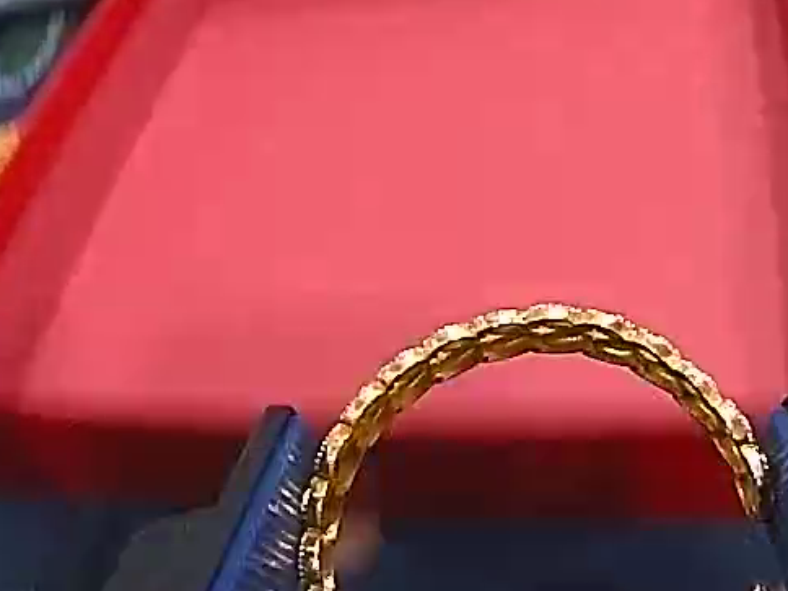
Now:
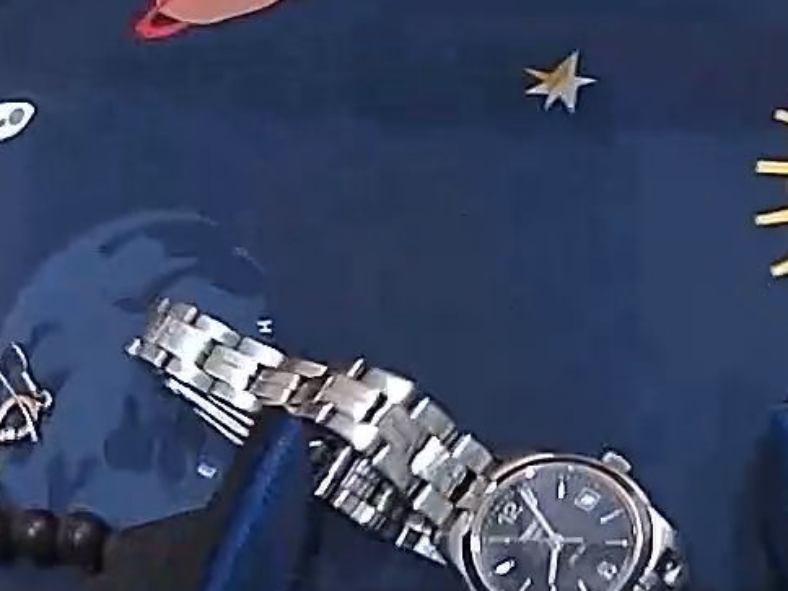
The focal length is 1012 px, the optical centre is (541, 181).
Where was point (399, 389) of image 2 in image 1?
out of view
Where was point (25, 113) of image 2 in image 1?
out of view
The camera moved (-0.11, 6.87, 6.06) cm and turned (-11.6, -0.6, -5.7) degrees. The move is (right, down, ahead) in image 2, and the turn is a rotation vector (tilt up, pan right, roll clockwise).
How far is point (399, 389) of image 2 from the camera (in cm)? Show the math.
Match in image 1: out of view, so can't triangulate
Depth by eye ~ 12.6 cm
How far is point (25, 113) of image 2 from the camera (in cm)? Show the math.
Match in image 1: out of view, so can't triangulate
Depth by eye ~ 16.9 cm
